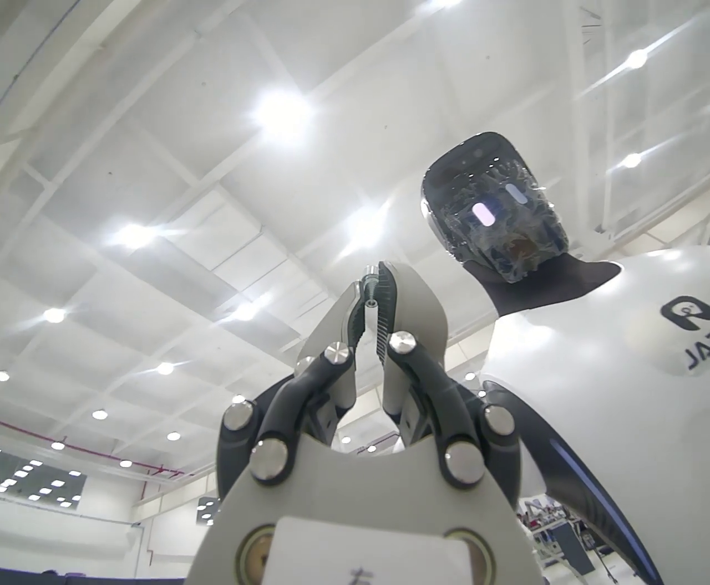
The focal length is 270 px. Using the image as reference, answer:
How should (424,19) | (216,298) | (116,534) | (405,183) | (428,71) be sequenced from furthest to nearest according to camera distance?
(116,534) > (216,298) > (405,183) > (428,71) > (424,19)

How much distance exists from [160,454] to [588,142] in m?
11.138

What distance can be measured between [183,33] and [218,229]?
8.238ft

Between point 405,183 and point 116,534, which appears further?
point 116,534

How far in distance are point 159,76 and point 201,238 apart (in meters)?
2.181

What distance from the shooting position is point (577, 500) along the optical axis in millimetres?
213

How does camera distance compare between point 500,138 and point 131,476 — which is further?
point 131,476

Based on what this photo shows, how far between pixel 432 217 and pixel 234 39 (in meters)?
4.292

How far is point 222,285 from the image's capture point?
4.509 m

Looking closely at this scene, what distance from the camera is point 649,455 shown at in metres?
0.171

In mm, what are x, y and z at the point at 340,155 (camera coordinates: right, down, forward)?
(-323, -1696, 3704)

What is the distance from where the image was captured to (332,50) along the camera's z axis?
3.117 m

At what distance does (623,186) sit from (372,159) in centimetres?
421.6

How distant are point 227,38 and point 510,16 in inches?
132.90

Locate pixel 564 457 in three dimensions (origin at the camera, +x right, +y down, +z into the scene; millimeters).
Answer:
(165, 150, 210)

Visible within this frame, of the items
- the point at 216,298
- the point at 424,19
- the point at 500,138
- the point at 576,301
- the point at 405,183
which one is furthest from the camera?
the point at 216,298

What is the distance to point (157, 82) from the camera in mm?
3223

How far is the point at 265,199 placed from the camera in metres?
3.917

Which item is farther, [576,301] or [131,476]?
[131,476]

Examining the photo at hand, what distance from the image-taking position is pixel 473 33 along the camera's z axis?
2971 millimetres

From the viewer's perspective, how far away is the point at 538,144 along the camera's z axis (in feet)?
12.535

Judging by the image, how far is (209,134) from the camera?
3.659 meters

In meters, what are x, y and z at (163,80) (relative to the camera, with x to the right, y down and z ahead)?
(-2.630, -2.563, 3.225)
